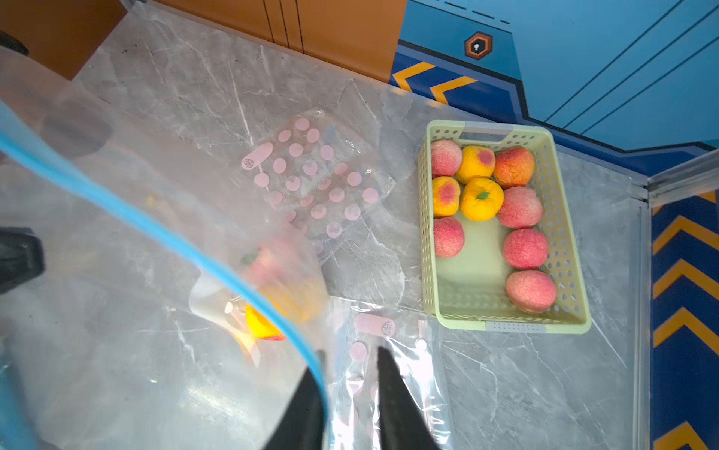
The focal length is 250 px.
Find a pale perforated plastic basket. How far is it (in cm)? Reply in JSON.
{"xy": [465, 297], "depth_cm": 41.4}
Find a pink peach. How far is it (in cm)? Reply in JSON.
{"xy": [445, 150], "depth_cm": 41.4}
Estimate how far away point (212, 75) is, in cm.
51.5
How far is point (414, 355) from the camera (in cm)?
39.0
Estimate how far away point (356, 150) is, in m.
0.473
